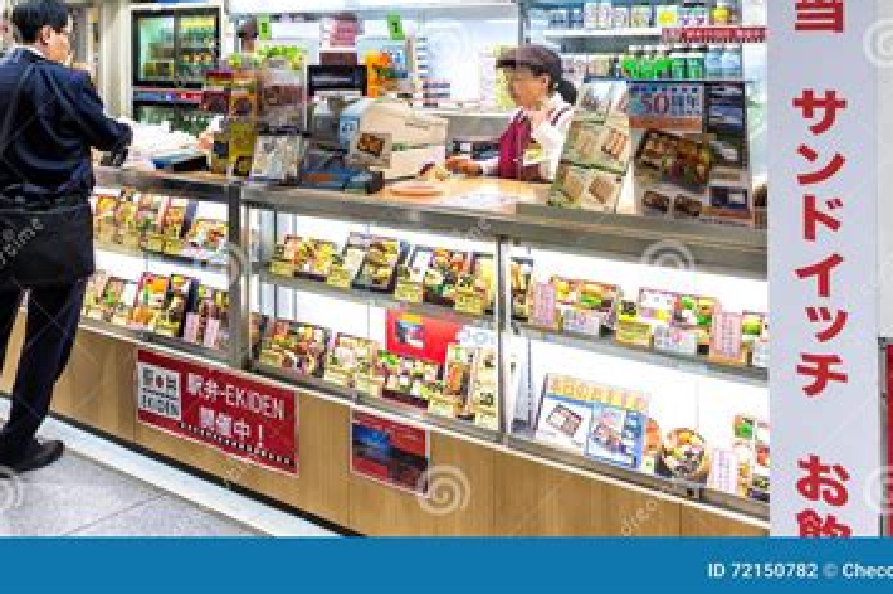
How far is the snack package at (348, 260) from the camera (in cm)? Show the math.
Edges: (360, 231), (337, 288)
True span ≈ 23.3 cm
Span in pixels = sqrt((360 - 337)^2 + (288 - 231)^2) = 61 px
Focal length ≈ 1010 px
Distance from the camera = focal length * true span / span in pixels = 1010 * 23.3 / 61 = 385.8 cm
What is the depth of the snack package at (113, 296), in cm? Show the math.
Edges: (115, 276), (103, 320)
True span ≈ 21.5 cm
Span in pixels = sqrt((115 - 103)^2 + (320 - 276)^2) = 46 px
Distance from the camera = focal length * true span / span in pixels = 1010 * 21.5 / 46 = 472.1 cm
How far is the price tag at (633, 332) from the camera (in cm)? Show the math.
Edges: (614, 329), (653, 336)
True span ≈ 12.1 cm
Span in pixels = sqrt((653 - 614)^2 + (336 - 329)^2) = 40 px
Distance from the camera = focal length * true span / span in pixels = 1010 * 12.1 / 40 = 305.5 cm
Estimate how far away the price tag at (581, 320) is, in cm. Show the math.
Edges: (560, 318), (602, 325)
True span ≈ 13.3 cm
Span in pixels = sqrt((602 - 560)^2 + (325 - 318)^2) = 43 px
Distance from the camera = focal length * true span / span in pixels = 1010 * 13.3 / 43 = 312.4 cm
